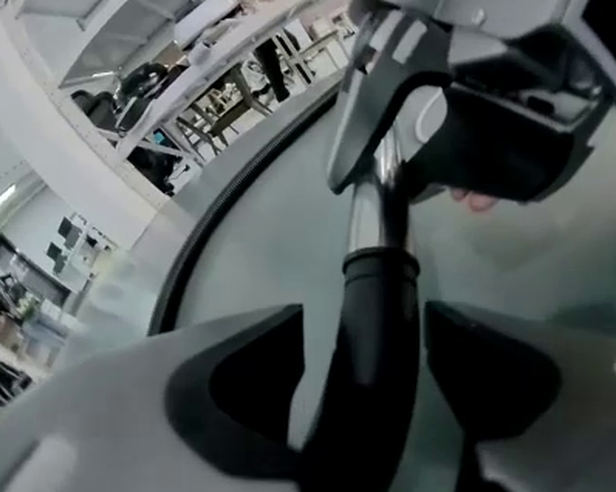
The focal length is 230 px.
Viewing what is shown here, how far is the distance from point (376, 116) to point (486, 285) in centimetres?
13.7

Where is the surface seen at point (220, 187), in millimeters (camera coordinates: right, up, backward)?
(-236, 145, -608)

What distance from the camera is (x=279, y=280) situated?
10.96 inches

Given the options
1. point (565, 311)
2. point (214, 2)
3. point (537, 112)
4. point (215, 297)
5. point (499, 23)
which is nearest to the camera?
point (499, 23)

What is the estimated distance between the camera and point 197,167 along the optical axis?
153.1 cm

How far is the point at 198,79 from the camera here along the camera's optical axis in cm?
72.2

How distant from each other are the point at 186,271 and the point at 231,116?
1.509m

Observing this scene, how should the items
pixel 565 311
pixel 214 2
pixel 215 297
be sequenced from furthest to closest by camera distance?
pixel 214 2, pixel 215 297, pixel 565 311

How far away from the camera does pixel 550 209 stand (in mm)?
118

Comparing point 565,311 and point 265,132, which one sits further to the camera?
point 265,132

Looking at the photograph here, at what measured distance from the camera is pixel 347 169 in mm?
133

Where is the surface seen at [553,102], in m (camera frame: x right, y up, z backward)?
(0.111, 0.061, -0.055)

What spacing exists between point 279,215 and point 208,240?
0.186 metres

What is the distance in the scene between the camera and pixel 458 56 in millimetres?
59

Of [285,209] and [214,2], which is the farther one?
[214,2]

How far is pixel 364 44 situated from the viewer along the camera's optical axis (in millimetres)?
96

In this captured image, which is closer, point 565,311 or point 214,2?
point 565,311

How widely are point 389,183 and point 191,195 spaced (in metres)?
0.790

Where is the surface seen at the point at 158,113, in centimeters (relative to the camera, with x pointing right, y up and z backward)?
(-59.6, 46.0, -75.5)

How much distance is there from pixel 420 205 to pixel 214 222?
1.268 feet

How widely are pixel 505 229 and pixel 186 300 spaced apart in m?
0.440

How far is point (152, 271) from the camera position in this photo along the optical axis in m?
0.598

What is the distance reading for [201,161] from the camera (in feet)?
4.801
